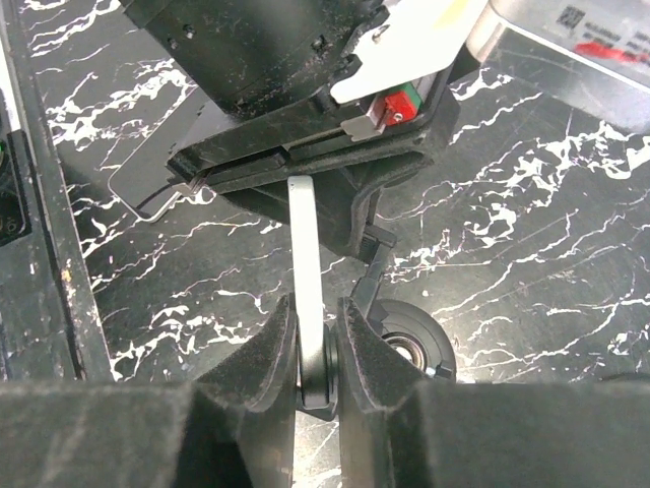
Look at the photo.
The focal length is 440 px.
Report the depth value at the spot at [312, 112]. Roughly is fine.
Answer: 0.11 meters
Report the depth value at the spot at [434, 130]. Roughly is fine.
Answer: 0.11 meters
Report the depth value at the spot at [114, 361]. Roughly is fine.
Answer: 0.40 meters
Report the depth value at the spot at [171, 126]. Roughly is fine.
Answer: 0.46 meters
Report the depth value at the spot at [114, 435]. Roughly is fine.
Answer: 0.03 meters
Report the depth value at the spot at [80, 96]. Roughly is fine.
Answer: 0.49 meters
